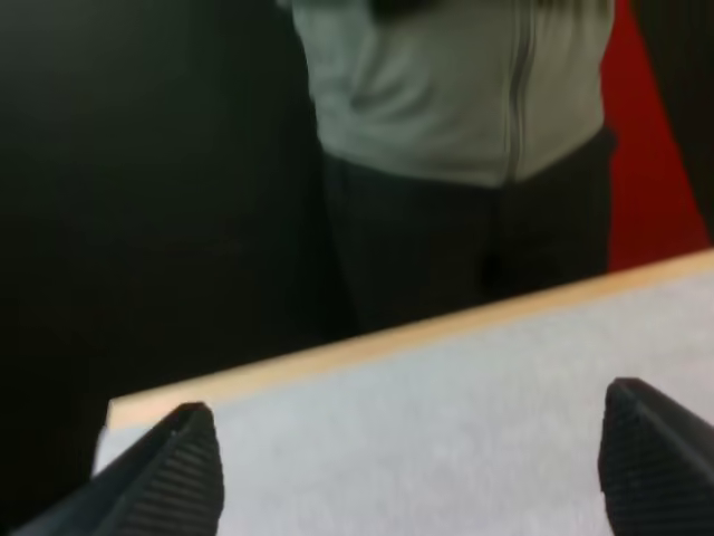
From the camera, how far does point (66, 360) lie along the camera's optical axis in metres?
1.005

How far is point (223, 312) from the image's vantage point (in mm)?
998

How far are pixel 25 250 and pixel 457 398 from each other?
65.9 centimetres

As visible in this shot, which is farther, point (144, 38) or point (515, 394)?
point (144, 38)

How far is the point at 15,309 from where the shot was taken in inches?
37.95

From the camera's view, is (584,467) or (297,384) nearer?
(584,467)

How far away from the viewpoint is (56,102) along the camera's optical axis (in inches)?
33.44

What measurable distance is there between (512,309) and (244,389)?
280 mm

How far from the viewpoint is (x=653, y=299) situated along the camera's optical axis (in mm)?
669

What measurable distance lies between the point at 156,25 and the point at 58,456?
2.211 ft

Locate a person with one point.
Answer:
(446,99)

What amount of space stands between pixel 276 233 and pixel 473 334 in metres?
0.384

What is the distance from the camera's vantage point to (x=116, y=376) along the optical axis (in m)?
1.025

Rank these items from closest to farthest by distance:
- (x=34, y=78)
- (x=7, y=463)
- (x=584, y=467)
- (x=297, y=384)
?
(x=584, y=467) → (x=297, y=384) → (x=34, y=78) → (x=7, y=463)

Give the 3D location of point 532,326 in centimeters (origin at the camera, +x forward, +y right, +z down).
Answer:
(66.9, 15.9, 4.6)

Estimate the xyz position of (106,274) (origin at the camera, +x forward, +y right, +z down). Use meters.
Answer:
(0.956, -0.370, -0.008)

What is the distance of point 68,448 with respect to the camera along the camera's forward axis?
1.069 meters

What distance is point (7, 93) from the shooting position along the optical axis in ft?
2.751
